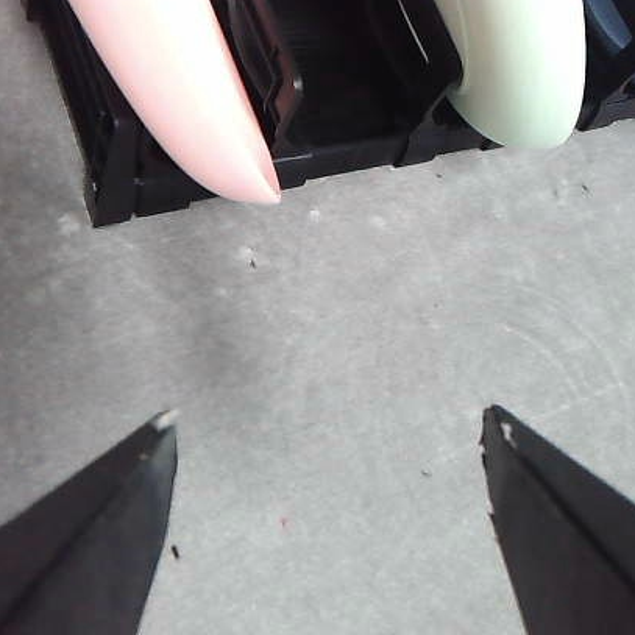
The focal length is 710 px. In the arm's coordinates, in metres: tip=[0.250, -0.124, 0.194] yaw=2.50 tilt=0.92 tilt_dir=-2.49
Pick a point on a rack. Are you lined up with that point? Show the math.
Rack: pixel (320, 56)
Where the gripper would land, going straight down: (178, 556)
Offset right in the picture ≈ 0.044 m
Offset up in the picture ≈ 0.244 m
Picture right, in the arm's axes = (cos(yaw), sin(yaw)) = (cos(2.50), sin(2.50)) = (-0.801, 0.598)
Picture up, in the arm's axes = (-sin(yaw), cos(yaw)) = (-0.598, -0.801)
Move = offset right × picture right + offset up × picture up = 0.044 × (-0.801, 0.598) + 0.244 × (-0.598, -0.801) = (-0.181, -0.169) m
Goal = tip + move = (0.250, -0.124) + (-0.181, -0.169) = (0.069, -0.293) m
Length of the move = √((-0.181)² + (-0.169)²) = 0.248 m
Lined up (within 0.02 m)? 0.248 ≥ 0.02, so no
